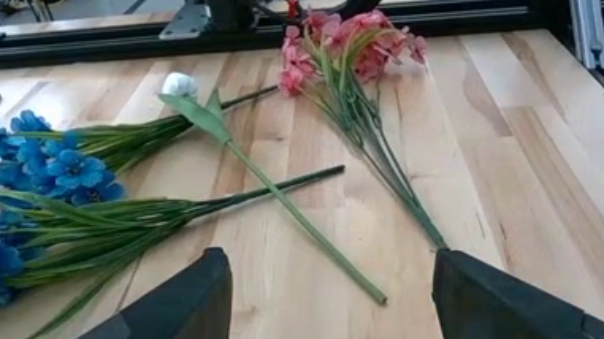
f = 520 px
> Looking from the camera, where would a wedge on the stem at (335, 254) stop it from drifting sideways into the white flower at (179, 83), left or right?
left
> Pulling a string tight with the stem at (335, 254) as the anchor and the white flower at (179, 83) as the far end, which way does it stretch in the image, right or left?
left
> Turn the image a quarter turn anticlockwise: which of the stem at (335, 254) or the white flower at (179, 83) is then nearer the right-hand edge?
the stem
